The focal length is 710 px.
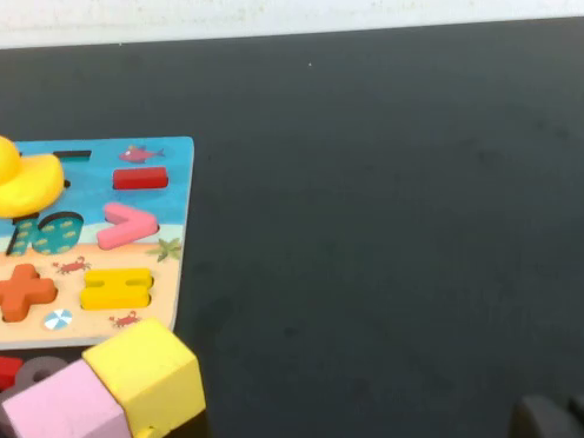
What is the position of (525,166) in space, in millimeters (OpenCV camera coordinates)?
(155, -35, 483)

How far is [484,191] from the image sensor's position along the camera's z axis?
1.517 feet

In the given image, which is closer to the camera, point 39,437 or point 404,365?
point 39,437

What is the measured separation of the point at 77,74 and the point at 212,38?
0.411 feet

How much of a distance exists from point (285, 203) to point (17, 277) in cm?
16.7

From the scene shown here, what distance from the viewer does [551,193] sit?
0.460m

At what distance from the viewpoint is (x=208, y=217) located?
1.451 ft

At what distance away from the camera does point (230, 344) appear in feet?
1.186

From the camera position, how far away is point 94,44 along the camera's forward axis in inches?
24.79

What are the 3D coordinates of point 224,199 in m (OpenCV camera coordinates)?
(-0.044, -0.013, 0.456)

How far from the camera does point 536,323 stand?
1.227ft

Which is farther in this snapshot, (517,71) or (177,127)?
(517,71)

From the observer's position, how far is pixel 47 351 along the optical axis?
0.356 m

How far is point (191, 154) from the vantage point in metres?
0.494

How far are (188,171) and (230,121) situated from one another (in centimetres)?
7.0

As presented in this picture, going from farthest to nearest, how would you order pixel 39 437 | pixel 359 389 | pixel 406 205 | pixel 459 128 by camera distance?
1. pixel 459 128
2. pixel 406 205
3. pixel 359 389
4. pixel 39 437

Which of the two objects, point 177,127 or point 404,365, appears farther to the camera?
point 177,127

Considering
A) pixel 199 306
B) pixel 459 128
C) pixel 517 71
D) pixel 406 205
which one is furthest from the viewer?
pixel 517 71

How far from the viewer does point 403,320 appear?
0.375 meters

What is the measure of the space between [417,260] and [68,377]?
0.205 m

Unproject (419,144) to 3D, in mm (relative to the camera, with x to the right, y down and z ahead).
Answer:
(89, -52, 506)

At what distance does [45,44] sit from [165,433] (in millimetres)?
435

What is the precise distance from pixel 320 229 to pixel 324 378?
114 mm
